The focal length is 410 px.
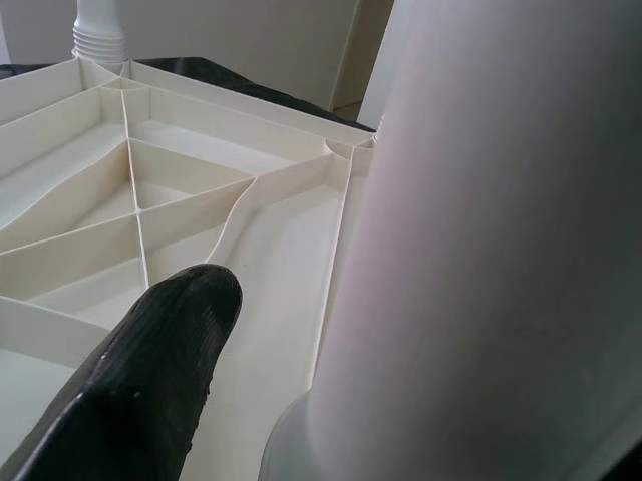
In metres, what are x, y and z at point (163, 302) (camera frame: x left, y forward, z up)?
(0.029, 0.074, -0.012)

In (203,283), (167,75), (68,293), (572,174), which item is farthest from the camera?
(167,75)

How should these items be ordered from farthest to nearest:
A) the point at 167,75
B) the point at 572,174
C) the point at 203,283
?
the point at 167,75, the point at 203,283, the point at 572,174

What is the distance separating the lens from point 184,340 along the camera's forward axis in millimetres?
71

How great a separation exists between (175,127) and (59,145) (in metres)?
0.086

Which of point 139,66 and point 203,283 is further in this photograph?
point 139,66

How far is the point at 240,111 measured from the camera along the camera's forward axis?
1.092 feet

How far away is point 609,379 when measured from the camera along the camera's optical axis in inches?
2.22

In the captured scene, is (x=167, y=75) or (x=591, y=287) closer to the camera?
(x=591, y=287)

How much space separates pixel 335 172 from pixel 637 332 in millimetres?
265

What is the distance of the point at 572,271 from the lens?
5.4 centimetres

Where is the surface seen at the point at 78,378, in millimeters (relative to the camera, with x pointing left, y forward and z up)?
(36, 60, -21)

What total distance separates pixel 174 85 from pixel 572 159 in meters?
0.363

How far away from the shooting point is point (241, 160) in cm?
31.5

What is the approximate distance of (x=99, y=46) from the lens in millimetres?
341

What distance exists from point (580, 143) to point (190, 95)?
346mm

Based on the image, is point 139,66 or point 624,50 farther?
point 139,66

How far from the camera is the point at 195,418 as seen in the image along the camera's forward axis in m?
0.072

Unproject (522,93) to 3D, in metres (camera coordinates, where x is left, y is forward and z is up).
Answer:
(-0.026, 0.052, 0.018)

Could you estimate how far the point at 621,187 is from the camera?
4.7 centimetres

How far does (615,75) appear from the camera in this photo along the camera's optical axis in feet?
0.164
